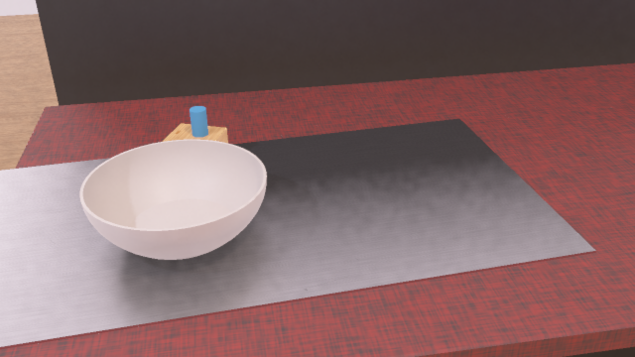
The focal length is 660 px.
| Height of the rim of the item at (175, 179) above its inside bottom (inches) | 2.2 inches |
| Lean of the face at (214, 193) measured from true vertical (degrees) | 49° |
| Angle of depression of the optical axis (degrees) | 30° |
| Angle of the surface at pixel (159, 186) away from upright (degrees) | 43° |
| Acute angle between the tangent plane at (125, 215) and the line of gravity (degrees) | 48° |
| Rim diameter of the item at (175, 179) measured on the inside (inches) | 6.9 inches |
